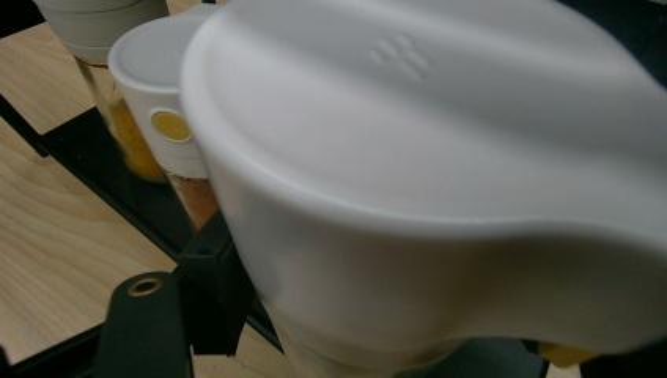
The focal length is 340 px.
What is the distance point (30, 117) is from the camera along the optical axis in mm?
311

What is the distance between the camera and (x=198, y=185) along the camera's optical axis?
0.528 ft

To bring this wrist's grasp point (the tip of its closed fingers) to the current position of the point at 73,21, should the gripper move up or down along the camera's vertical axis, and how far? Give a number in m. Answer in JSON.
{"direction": "up", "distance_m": 0.084}

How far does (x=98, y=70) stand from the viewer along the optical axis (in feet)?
0.592

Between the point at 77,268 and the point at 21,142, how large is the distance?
149 mm

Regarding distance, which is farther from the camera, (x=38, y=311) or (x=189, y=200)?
(x=38, y=311)

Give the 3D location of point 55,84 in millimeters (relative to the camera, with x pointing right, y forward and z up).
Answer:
(-278, 340, 105)

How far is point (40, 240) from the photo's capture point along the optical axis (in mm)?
238

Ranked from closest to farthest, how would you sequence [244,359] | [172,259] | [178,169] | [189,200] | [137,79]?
[137,79], [178,169], [189,200], [244,359], [172,259]

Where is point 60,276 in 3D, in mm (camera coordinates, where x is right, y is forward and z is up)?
(-180, 224, -58)

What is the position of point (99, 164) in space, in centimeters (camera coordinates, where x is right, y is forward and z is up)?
(-18.1, 26.3, 1.9)

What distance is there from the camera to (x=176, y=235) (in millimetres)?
230

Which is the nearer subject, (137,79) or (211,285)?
(211,285)

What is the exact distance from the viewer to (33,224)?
246 mm

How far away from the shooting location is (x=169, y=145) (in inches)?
5.54

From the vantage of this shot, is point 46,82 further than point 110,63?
Yes

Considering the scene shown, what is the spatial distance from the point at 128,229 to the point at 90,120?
0.115m

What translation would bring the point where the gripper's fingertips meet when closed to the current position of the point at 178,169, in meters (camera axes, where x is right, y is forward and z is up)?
(-0.078, 0.040, 0.015)

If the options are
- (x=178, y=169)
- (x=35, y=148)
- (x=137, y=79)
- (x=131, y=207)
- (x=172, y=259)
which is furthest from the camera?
(x=35, y=148)

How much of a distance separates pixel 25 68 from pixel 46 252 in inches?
9.45

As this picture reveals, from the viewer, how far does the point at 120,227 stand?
0.247m

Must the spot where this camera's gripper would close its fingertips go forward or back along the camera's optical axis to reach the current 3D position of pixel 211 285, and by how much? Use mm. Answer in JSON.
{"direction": "back", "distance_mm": 39}

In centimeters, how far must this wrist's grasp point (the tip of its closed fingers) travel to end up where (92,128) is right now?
27.9

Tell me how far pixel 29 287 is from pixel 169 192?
102 millimetres

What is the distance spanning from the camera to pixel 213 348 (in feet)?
0.250

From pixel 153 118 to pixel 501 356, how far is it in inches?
8.38

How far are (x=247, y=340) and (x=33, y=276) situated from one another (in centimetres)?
15.0
